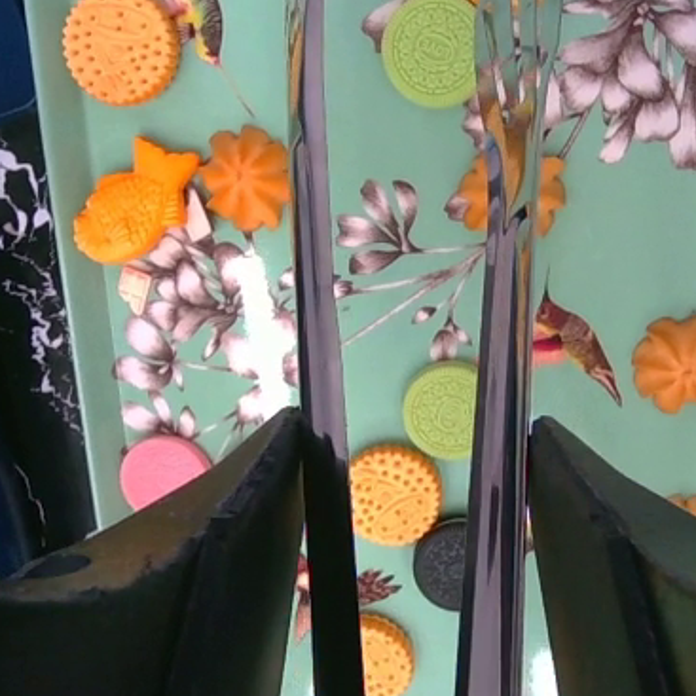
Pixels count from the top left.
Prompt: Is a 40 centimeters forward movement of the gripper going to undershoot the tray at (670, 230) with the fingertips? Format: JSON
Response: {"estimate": false}

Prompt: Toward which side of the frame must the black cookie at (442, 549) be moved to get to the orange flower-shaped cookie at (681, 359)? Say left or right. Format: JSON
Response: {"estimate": "right"}

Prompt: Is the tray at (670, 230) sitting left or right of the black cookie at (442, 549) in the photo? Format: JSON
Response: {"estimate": "right"}

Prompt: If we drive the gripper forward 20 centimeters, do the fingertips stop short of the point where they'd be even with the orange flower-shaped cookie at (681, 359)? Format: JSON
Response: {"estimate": false}

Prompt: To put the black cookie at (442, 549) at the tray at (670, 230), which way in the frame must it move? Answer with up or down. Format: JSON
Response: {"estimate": "up"}

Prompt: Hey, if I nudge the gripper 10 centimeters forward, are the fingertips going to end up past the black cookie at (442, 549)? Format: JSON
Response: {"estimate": true}

